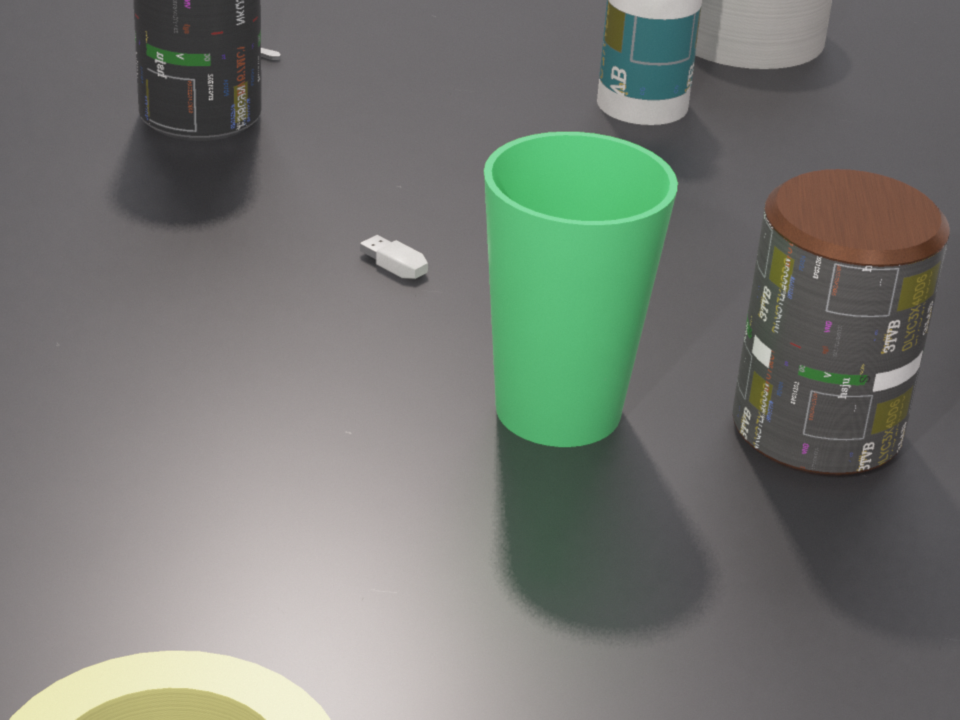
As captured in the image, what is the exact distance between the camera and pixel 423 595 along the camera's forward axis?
729 mm

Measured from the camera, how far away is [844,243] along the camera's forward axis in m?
0.75

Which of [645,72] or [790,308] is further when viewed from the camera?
[645,72]

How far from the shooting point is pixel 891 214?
0.77 m

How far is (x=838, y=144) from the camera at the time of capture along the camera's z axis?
106.1 cm

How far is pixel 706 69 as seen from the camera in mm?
1132

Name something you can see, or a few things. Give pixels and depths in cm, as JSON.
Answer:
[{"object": "cup", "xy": [571, 277], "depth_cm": 75.6}]

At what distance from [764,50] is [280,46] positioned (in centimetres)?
28.4

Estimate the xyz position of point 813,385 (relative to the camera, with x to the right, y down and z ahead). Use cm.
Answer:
(13.5, 1.0, 77.9)

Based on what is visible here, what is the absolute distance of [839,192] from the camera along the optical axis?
2.567 ft

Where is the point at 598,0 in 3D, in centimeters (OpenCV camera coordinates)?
(7.4, -22.6, 120.8)

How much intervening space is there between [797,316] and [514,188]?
5.08 inches

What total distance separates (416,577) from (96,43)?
50.3cm

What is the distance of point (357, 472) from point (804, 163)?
370 millimetres

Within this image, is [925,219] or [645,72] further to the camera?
[645,72]

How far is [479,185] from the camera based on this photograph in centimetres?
99.9

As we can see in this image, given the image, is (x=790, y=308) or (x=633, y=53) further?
(x=633, y=53)

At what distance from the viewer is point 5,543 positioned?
0.74 metres
